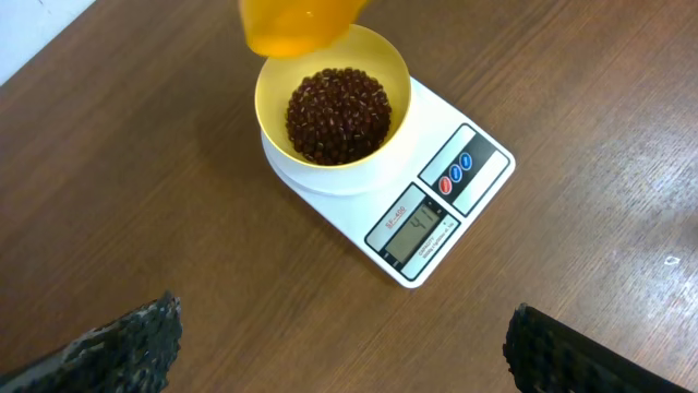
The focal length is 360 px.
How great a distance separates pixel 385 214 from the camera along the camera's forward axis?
1.008 ft

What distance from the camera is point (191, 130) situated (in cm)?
36.5

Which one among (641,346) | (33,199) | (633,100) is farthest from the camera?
(33,199)

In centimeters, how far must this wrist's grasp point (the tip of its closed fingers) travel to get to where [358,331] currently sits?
22.9

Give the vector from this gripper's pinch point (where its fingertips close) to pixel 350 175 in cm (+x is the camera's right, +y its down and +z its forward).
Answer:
(0.2, -5.3, 20.6)

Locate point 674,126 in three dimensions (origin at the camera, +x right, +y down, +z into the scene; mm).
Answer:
(304, -67, 328)

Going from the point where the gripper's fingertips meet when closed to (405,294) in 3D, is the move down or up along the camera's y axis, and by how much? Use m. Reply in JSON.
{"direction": "down", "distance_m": 0.052}

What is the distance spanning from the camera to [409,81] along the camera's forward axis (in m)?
0.261

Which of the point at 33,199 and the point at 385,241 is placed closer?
the point at 385,241

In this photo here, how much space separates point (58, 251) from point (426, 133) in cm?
37.6

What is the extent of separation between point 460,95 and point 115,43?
1.268ft

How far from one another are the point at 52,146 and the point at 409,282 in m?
0.395

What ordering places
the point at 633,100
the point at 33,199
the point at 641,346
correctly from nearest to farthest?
1. the point at 641,346
2. the point at 633,100
3. the point at 33,199

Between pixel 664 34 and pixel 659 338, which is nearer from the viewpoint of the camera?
pixel 659 338

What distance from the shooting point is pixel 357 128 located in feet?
0.987

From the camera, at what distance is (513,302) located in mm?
304

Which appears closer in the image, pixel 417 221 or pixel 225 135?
pixel 417 221

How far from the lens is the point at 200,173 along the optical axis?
354mm

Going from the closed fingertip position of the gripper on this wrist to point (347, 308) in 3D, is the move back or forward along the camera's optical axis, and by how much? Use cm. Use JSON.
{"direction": "forward", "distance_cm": 21.8}

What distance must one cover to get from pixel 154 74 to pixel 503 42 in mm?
373

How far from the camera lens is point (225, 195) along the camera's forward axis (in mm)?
346

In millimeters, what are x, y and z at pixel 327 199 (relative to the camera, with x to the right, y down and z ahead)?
(-19, 1, 313)

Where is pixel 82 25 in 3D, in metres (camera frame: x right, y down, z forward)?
(-0.310, -0.199, 0.406)

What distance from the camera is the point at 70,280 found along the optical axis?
1.113 ft

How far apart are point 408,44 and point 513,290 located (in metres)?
0.262

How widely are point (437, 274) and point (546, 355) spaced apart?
23.7cm

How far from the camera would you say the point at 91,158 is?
1.203 feet
